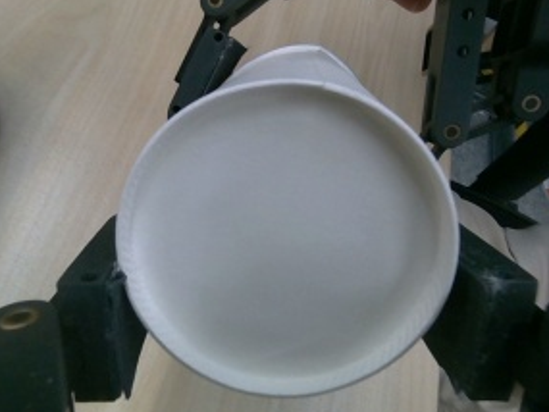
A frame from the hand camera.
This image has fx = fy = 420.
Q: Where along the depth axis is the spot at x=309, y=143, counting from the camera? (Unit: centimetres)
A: around 7.2 centimetres
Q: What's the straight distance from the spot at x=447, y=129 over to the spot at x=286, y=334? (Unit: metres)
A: around 0.091 metres
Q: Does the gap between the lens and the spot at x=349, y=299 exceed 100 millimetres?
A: no
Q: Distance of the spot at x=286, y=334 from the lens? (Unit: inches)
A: around 3.0 inches
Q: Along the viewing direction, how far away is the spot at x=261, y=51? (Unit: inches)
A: around 10.4 inches
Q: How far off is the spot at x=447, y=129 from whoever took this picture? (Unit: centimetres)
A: around 13.4 centimetres
